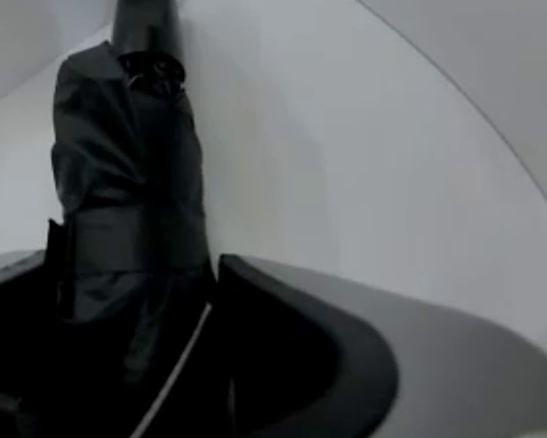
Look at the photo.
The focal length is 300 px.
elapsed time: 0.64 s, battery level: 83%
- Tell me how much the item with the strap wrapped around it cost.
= I can't tell its price from the photo.
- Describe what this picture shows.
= A folded black umbrella with a strap around it stands against a smooth white and grey surface, with dark gripper parts and a thin light cord or strip at the bottom.
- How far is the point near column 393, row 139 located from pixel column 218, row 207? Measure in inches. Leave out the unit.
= 3.4
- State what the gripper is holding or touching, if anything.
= It appears to be touching or holding the folded black umbrella.
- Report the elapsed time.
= The elapsed time is 0.64 s.
